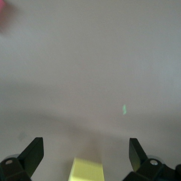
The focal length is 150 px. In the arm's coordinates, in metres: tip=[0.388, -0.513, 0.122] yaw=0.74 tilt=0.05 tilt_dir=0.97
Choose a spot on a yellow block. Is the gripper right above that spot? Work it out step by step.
Yellow block: at (86, 170)
Where the gripper would land: (87, 117)
Gap right in the image ≈ -0.005 m
Gap up in the image ≈ -0.099 m
Image right, in the arm's axes = (cos(yaw), sin(yaw)) = (cos(0.74), sin(0.74)) = (0.738, 0.674)
Image up, in the arm's axes = (-sin(yaw), cos(yaw)) = (-0.674, 0.738)
Move = gap right · image right + gap up · image up = -0.005 · (0.738, 0.674) + (-0.099) · (-0.674, 0.738) = (0.063, -0.076) m
New position = tip + move = (0.388, -0.513) + (0.063, -0.076) = (0.451, -0.589) m
Distance to move = √(0.063² + (-0.076)²) = 0.099 m
Lined up (within 0.02 m)? 0.099 ≥ 0.02, so no
